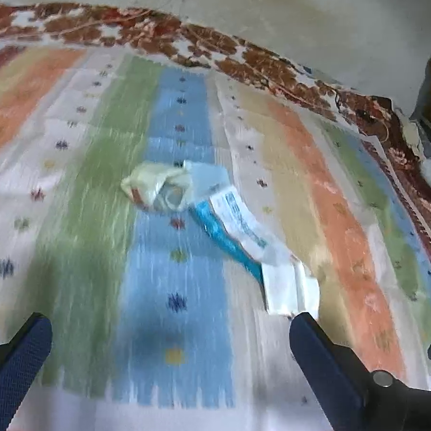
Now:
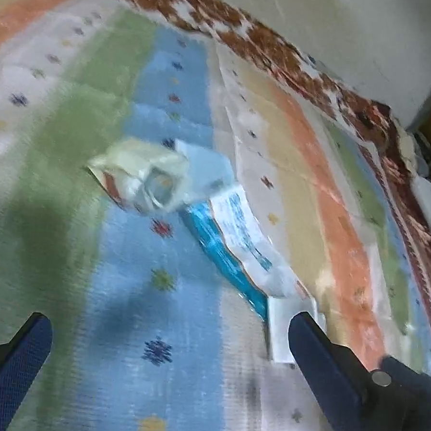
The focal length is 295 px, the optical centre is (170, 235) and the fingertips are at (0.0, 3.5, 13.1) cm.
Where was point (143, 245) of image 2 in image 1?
[163, 234]
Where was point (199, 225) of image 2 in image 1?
[203, 218]
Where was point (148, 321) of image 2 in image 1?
[169, 282]
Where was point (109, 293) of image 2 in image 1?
[140, 265]
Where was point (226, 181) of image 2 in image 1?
[222, 184]
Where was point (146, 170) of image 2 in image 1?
[160, 183]
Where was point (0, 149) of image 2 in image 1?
[55, 180]
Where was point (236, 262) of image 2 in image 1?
[235, 242]
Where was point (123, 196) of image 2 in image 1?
[146, 203]
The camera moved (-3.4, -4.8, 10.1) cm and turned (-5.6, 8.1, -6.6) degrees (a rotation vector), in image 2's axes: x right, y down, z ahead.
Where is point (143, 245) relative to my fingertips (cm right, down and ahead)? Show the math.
In image 1: (163, 234)
Lens distortion: small
Corrected for the turn = (163, 234) rotated by (5.6, -8.1, 6.6) degrees = (123, 202)
Shift in y = 202 - 245 = -43 px
Pixels from centre = 202 - 235 = -33 px
Depth = (focal length * move down - pixels from centre * move ahead) / shift = (295 * (-4.8) - (-33) * 10.1) / (-43) = (-1416 - (-333.3)) / (-43) = -1082.7 / (-43) = 25.2 cm
Right of the camera = (x - centre x) * depth / focal length = (143 - 170) * 25.2 / 295 = -2.3 cm
Down from the camera = (y - centre y) * depth / focal length = (245 - 235) * 25.2 / 295 = 0.9 cm
Offset = (right, down, depth) - fingertips = (-2.3, 0.9, 25.2) - (0.0, 3.5, 13.1) = (-2.3, -2.6, 12.1) cm
Is that point where the fingertips would close? no
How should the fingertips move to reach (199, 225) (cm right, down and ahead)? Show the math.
In image 1: (203, 218)
Lens distortion: small
Corrected for the turn = (203, 218) rotated by (5.6, -8.1, 6.6) degrees = (165, 191)
Shift in x = 165 - 199 = -34 px
Pixels from centre = 165 - 170 = -5 px
Depth = (focal length * move right - pixels from centre * move ahead) / shift = (295 * (-3.4) - (-5) * 10.1) / (-34) = (-1003 - (-50.5)) / (-34) = -952.5 / (-34) = 28.0 cm
Right of the camera = (x - centre x) * depth / focal length = (199 - 170) * 28.0 / 295 = 2.8 cm
Down from the camera = (y - centre y) * depth / focal length = (225 - 235) * 28.0 / 295 = -0.9 cm
Offset = (right, down, depth) - fingertips = (2.8, -0.9, 28.0) - (0.0, 3.5, 13.1) = (2.8, -4.4, 14.9) cm
Is that point where the fingertips would close? no
